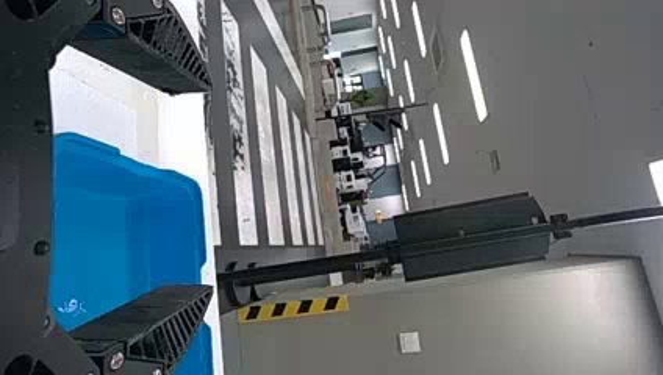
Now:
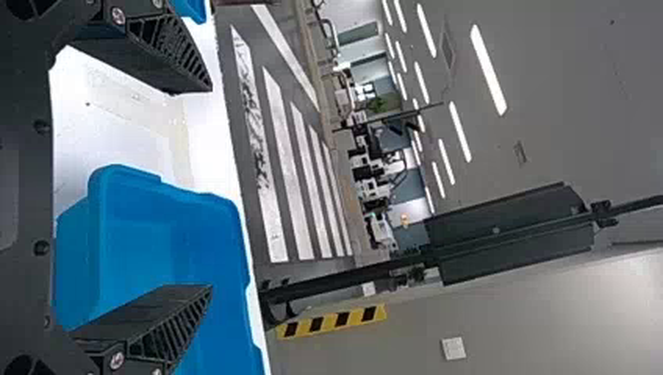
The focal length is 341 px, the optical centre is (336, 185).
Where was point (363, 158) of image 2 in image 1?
[344, 150]
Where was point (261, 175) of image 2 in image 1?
[238, 157]
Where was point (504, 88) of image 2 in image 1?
[486, 95]
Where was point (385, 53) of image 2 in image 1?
[376, 47]
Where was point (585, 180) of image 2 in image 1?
[551, 193]
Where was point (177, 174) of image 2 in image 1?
[141, 148]
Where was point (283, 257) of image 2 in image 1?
[253, 240]
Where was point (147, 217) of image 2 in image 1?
[104, 189]
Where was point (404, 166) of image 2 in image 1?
[383, 162]
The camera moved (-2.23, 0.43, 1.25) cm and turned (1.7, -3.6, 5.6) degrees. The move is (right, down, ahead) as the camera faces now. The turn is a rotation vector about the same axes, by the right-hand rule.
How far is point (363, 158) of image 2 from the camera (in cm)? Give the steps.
In image 1: (344, 150)
Lens distortion: small
Without the rotation = (344, 150) rotated by (-1.7, 3.6, -5.6) degrees = (362, 158)
Shift in x = 362 - 363 = -1 px, too small to triangulate
Depth by eye ≈ 787.8 cm
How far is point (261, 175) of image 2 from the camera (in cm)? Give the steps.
In image 1: (238, 157)
Lens distortion: small
Without the rotation = (238, 157) rotated by (-1.7, 3.6, -5.6) degrees = (259, 176)
Shift in x = 259 - 261 = -2 px, too small to triangulate
Depth by eye ≈ 296.1 cm
